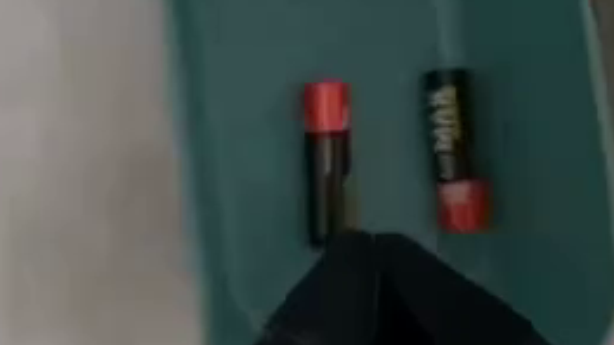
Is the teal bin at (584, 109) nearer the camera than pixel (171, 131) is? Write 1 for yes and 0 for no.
1
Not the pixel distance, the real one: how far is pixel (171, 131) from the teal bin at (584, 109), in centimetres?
11.4 cm
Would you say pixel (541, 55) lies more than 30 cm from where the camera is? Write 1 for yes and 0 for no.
0
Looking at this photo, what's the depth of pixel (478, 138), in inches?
It's about 9.0 in away.
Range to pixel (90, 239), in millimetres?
I'd say 220 mm.
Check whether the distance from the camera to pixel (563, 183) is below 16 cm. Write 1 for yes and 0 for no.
0
